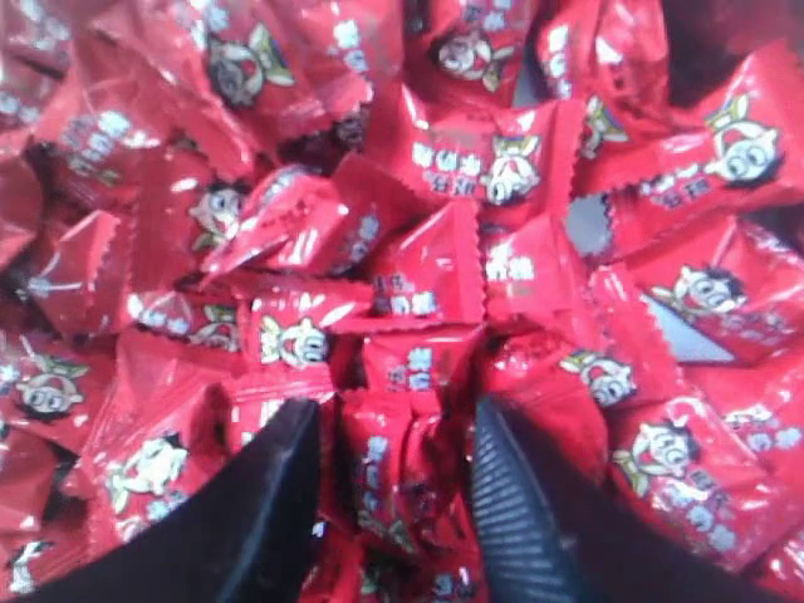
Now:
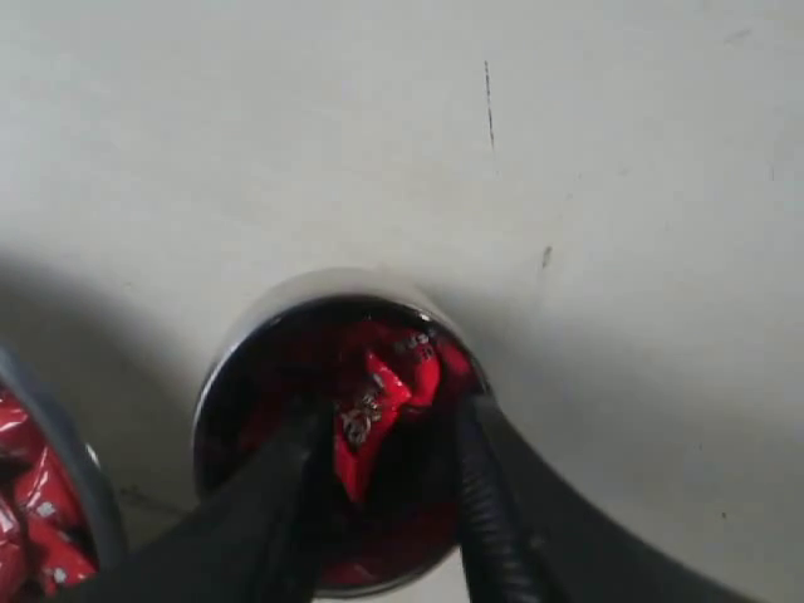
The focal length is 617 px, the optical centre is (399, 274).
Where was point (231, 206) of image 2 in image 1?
out of view
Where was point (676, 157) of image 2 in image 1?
out of view
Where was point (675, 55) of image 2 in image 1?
out of view
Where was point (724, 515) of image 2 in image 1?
out of view
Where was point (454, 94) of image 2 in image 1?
out of view
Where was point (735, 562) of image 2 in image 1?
out of view
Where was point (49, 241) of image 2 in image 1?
out of view
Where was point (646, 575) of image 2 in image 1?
on the gripper
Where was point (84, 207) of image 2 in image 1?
out of view
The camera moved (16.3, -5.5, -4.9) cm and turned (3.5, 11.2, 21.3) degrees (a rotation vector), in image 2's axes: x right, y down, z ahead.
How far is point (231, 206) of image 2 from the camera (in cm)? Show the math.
Same point in image 1: out of view, so can't triangulate
Depth ≈ 20.1 cm
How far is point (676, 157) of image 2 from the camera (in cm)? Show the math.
Same point in image 1: out of view, so can't triangulate
Depth ≈ 22.1 cm
